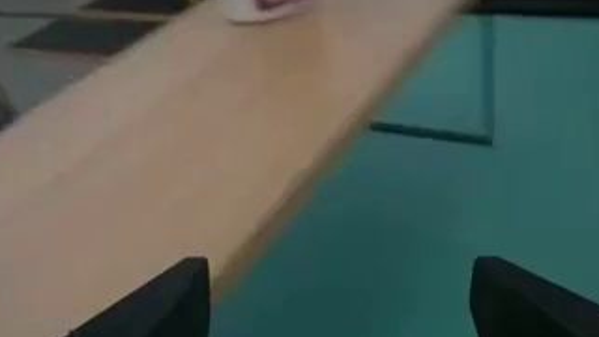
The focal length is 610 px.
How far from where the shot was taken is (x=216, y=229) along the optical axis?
9.32 inches

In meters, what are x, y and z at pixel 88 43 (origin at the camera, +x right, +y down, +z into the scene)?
(-1.140, -0.672, 3.266)

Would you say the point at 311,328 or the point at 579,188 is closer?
the point at 311,328

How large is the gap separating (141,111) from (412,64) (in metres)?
0.151

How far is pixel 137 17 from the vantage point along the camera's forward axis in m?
3.465

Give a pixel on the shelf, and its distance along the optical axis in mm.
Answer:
(133, 158), 292 mm

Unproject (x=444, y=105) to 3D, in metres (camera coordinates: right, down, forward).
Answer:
(0.133, -0.057, 0.561)

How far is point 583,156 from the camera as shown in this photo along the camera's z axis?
0.463 meters

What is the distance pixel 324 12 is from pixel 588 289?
0.777ft

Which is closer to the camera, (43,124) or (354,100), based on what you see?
(354,100)

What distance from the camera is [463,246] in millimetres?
409

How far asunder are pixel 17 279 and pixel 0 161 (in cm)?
10.4

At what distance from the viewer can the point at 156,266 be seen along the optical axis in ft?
0.739

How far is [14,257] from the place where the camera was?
0.805ft

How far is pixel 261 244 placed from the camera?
0.771 feet

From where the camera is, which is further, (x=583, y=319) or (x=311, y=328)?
(x=311, y=328)

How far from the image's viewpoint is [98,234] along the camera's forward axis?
0.811ft

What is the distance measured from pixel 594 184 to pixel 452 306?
0.153 meters
